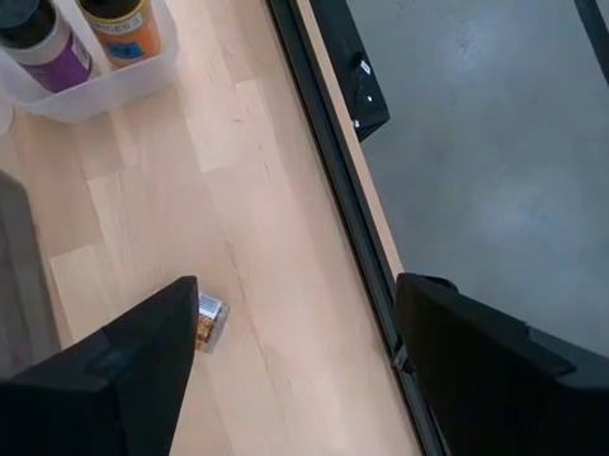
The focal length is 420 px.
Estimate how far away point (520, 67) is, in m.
1.329
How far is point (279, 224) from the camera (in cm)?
35.4
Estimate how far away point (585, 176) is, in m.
1.307
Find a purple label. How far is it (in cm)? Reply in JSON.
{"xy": [60, 74], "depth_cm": 29.5}
